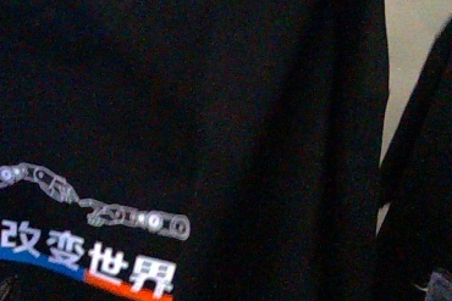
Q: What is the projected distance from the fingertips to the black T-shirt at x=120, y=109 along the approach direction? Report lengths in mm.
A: 185
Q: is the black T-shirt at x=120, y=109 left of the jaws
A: yes
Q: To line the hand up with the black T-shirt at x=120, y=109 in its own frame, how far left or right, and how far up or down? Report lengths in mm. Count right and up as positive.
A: (-39, -36)
